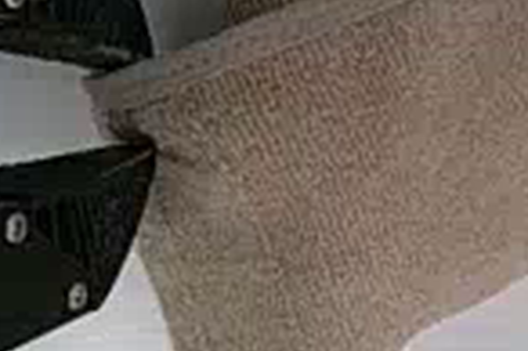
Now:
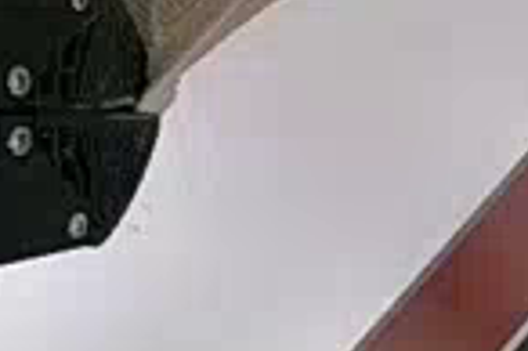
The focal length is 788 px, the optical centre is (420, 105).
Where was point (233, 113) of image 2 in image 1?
out of view
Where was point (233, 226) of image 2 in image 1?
out of view
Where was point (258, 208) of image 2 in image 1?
out of view
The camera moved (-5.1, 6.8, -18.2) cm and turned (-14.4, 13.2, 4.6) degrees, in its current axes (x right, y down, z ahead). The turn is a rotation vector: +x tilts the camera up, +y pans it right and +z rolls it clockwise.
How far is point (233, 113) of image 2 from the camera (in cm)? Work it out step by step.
Same point in image 1: out of view, so can't triangulate
Estimated depth ≈ 43.1 cm
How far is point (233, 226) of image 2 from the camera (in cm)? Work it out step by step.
Same point in image 1: out of view, so can't triangulate
Estimated depth ≈ 47.2 cm
